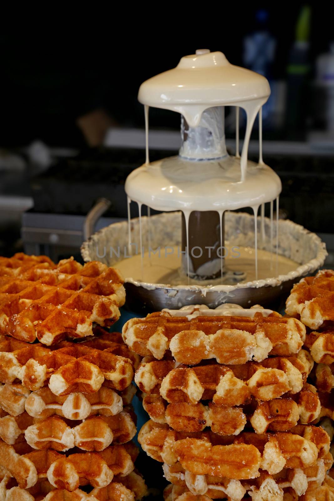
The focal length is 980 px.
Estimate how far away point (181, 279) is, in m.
1.038
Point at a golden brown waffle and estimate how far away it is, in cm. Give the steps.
Location: (225, 449)
Opposite edges: (142, 448), (327, 451)
Size in pixels = sqrt((327 - 142)^2 + (451 - 448)^2) = 185 px
Actual size ≈ 15.4 cm
Distance = focal length * actual size / size in pixels = 980 * 15.4 / 185 = 81.6 cm
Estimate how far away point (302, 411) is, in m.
0.835
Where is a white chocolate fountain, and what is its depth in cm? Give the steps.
Location: (206, 200)
Opposite edges: (204, 49), (206, 304)
Size in pixels = sqrt((206 - 204)^2 + (304 - 49)^2) = 255 px
Actual size ≈ 25.4 cm
Distance = focal length * actual size / size in pixels = 980 * 25.4 / 255 = 97.6 cm
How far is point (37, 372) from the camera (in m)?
0.838
